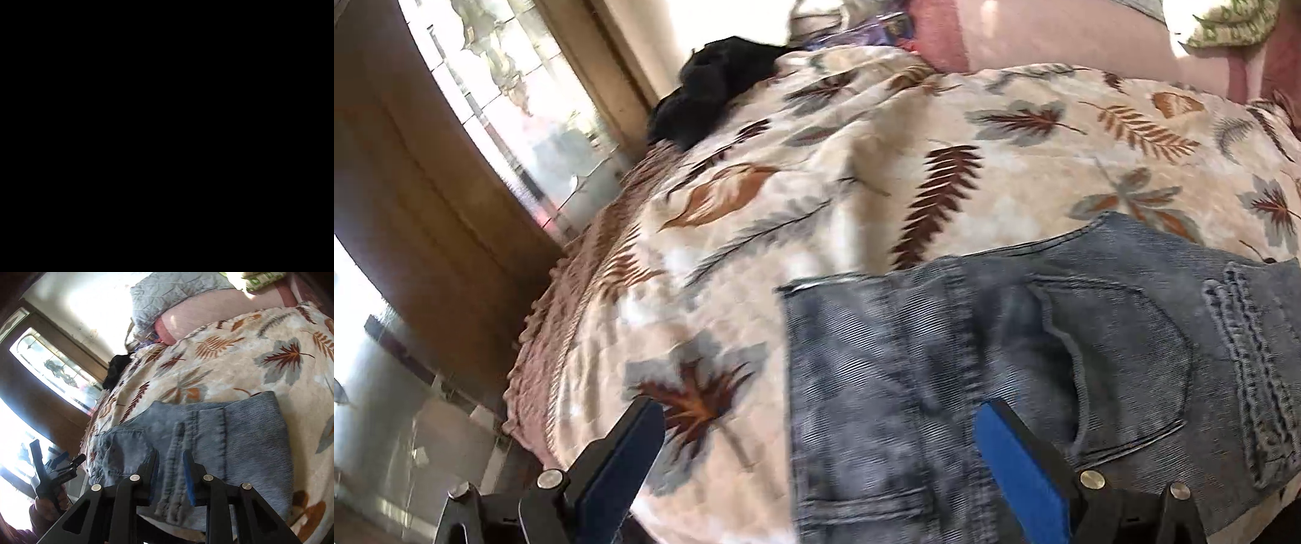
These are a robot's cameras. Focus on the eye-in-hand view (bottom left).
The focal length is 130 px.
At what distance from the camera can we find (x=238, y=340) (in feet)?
0.880

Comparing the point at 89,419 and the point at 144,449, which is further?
the point at 89,419

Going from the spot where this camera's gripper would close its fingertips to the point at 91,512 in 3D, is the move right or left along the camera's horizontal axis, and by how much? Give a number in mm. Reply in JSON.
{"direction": "left", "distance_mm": 41}

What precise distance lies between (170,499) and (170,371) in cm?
37.1

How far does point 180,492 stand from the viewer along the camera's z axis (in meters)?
0.149

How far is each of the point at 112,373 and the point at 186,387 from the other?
0.732 meters

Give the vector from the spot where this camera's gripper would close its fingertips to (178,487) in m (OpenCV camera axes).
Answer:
(0.012, 0.055, 0.026)

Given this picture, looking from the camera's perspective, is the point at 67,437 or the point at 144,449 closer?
the point at 144,449

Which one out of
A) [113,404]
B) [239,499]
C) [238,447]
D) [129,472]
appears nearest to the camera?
[239,499]

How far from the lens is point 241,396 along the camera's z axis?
0.637 feet

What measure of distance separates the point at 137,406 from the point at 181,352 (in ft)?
0.852

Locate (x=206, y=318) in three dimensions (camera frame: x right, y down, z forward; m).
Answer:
(0.176, -0.471, 0.440)

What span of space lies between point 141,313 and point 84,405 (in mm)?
998

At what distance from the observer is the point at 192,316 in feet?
1.520

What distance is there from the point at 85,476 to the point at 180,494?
1335 millimetres

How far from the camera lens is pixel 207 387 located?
0.264 metres

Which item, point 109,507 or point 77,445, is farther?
point 77,445

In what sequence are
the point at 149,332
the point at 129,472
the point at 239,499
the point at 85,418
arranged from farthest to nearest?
the point at 85,418
the point at 149,332
the point at 129,472
the point at 239,499

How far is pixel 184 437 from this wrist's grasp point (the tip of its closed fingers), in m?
0.083

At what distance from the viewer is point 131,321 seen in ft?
2.241

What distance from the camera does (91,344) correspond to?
1.072 metres

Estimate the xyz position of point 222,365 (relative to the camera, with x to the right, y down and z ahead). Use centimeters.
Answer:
(12.5, -12.5, 26.4)

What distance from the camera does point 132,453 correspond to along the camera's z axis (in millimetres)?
265

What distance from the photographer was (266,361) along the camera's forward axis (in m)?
0.183

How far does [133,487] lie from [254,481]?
0.393ft

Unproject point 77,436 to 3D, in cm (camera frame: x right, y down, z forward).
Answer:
(-87.1, 16.1, 98.9)

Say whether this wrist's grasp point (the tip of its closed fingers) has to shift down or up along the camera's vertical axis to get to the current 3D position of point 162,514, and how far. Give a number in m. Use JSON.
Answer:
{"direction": "down", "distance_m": 0.104}
